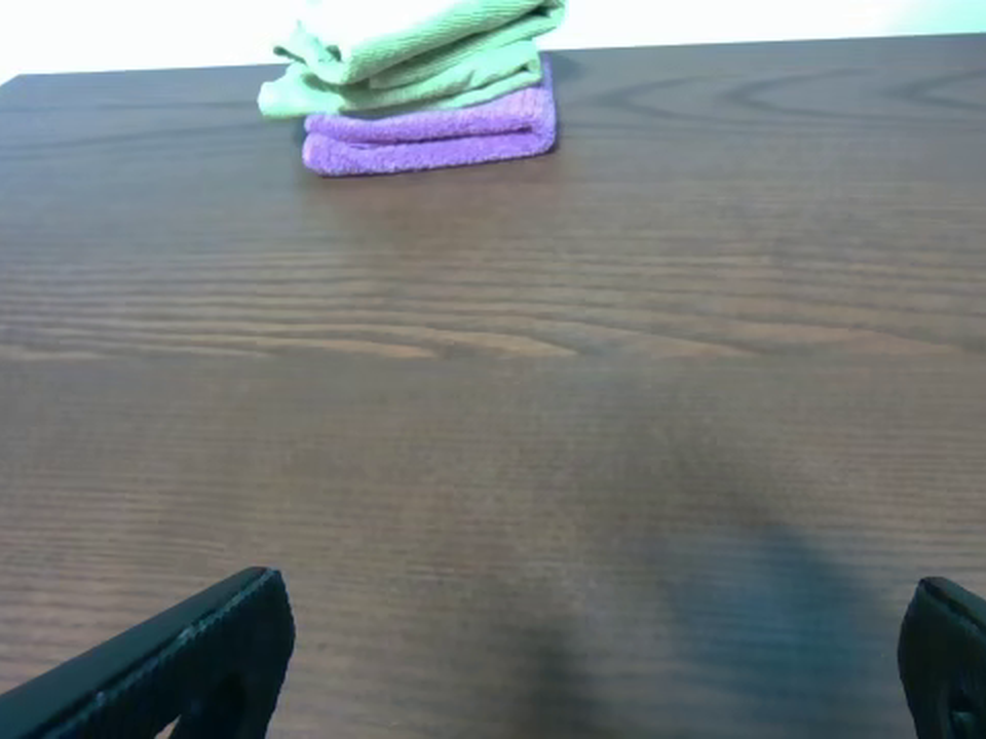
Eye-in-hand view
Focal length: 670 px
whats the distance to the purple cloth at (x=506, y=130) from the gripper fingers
around 36.2 centimetres
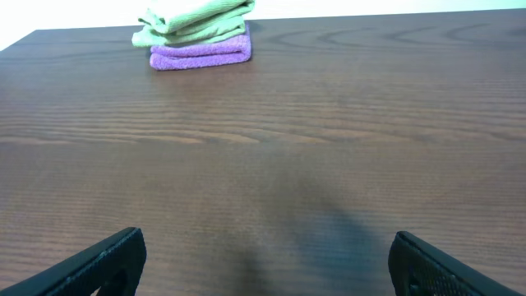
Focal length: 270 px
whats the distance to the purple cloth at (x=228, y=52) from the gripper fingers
around 36.2 centimetres
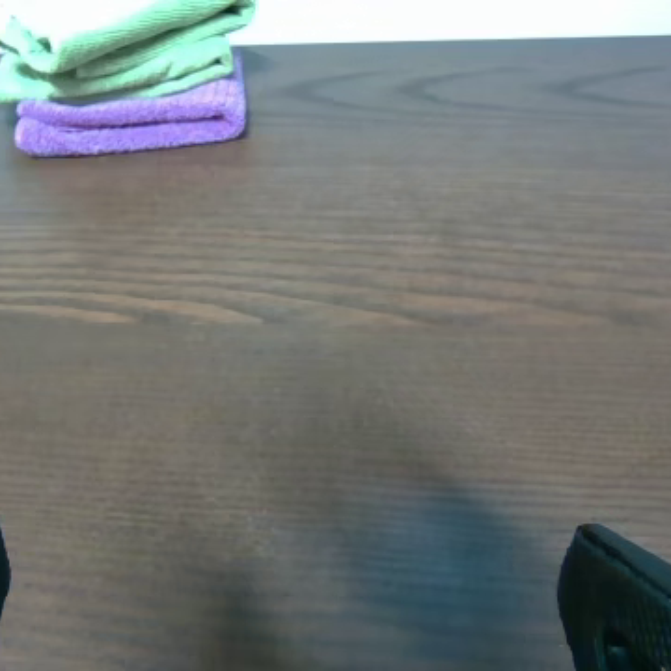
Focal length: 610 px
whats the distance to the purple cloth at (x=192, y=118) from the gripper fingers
around 36.2 centimetres
